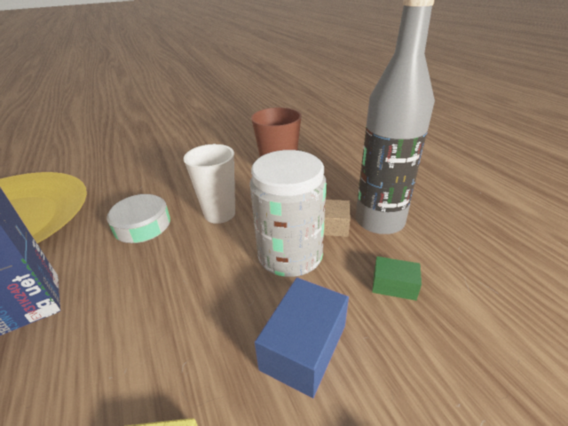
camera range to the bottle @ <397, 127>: 39.5 centimeters
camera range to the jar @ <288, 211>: 36.4 centimeters
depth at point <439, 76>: 110.1 centimeters
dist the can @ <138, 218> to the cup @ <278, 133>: 25.5 centimeters
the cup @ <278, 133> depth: 55.9 centimeters
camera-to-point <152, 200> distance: 52.2 centimeters
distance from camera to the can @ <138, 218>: 48.5 centimeters
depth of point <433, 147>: 70.5 centimeters
